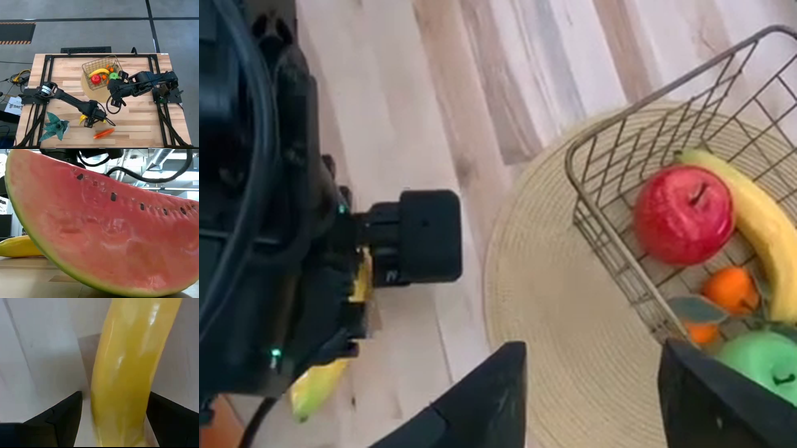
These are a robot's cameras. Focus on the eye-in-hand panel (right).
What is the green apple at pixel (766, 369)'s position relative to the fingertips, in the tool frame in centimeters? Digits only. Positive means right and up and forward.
[+15.3, -14.5, +24.1]
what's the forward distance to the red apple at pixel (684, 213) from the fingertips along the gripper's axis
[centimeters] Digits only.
29.6
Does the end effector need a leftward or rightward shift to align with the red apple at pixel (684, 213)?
right
